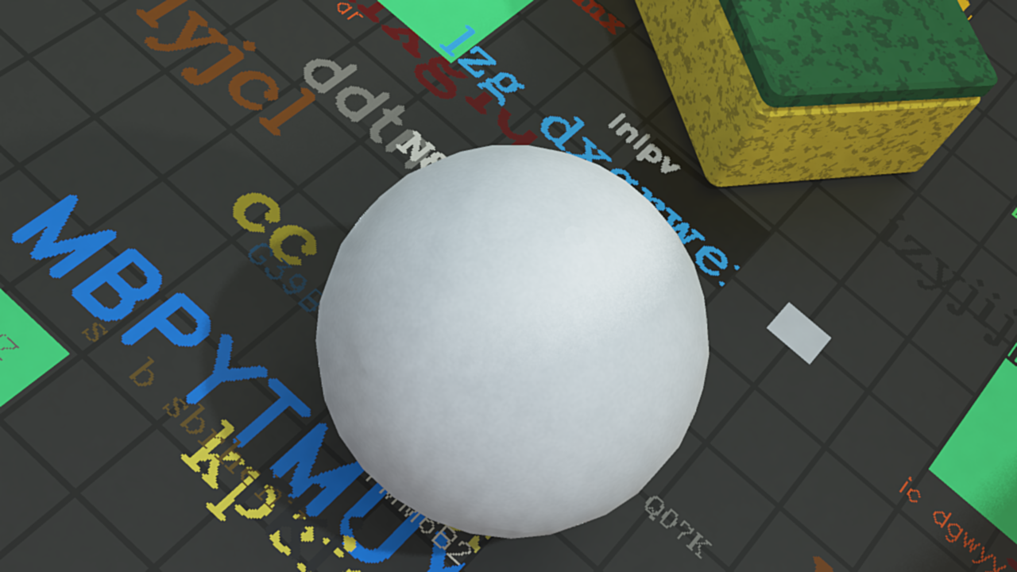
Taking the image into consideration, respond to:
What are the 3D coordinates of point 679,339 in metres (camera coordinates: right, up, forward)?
(0.027, -0.008, 0.231)

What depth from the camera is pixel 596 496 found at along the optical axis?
0.764ft

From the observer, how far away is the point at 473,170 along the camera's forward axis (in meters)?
0.234

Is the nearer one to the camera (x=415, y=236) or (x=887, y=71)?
(x=415, y=236)

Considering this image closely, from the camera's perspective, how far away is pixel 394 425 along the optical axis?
0.743 feet

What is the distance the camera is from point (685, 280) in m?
0.236

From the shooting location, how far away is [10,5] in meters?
0.299

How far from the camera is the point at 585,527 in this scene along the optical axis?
0.902 ft

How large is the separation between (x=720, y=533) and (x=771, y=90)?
90 millimetres

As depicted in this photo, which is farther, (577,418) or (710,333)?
(710,333)

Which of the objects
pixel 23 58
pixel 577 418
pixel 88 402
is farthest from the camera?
pixel 23 58

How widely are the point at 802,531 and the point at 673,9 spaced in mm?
121

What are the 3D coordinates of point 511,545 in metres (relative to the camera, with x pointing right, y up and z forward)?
(0.001, -0.048, 0.269)

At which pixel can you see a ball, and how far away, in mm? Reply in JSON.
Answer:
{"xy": [512, 341], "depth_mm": 218}

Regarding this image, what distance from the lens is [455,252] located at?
0.730ft

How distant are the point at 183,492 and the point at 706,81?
0.145 metres

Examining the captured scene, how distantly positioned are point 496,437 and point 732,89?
12.3 cm

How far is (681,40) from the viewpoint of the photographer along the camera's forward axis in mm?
331
